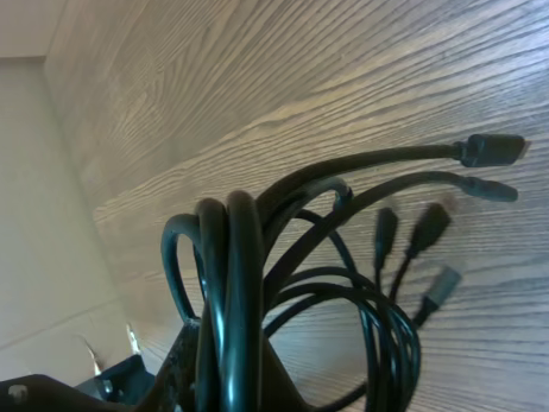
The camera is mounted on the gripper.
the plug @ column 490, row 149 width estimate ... 2.0 cm.
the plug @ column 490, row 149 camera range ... 25.0 cm.
